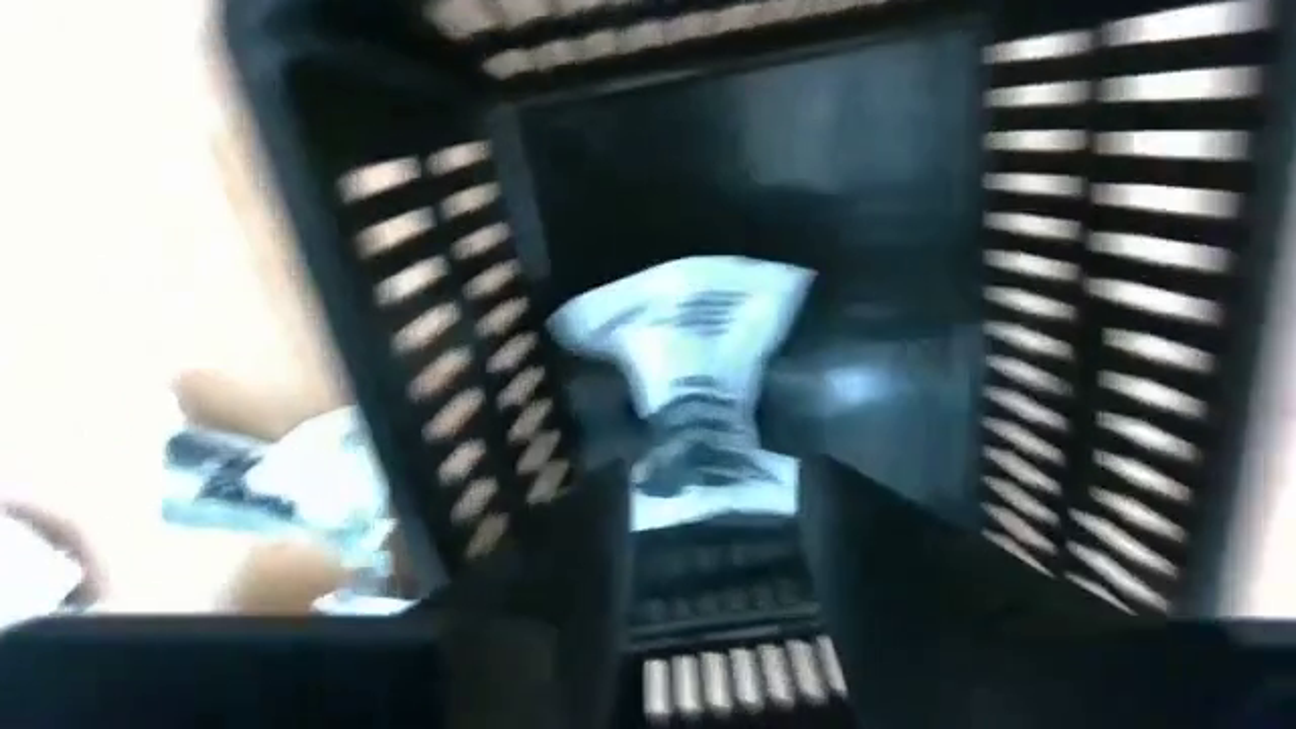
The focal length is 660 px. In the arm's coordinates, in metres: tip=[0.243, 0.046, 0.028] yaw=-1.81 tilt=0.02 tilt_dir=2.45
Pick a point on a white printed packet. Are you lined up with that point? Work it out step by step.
White printed packet: pixel (679, 375)
Where the gripper would land: (706, 414)
Offset right in the picture: about -0.006 m
Offset up in the picture: about 0.008 m
Picture right, in the arm's axes = (cos(yaw), sin(yaw)) = (cos(-1.81), sin(-1.81)) = (-0.237, -0.972)
Picture up, in the arm's axes = (-sin(yaw), cos(yaw)) = (0.972, -0.237)
Move = offset right * picture right + offset up * picture up = -0.006 * (-0.237, -0.972) + 0.008 * (0.972, -0.237) = (0.009, 0.004) m
Target = tip + move = (0.243, 0.046) + (0.009, 0.004) = (0.252, 0.050) m
Length of the move = sqrt(0.009^2 + 0.004^2) = 0.010 m
Lined up (within 0.02 m)? 0.010 < 0.02, so yes
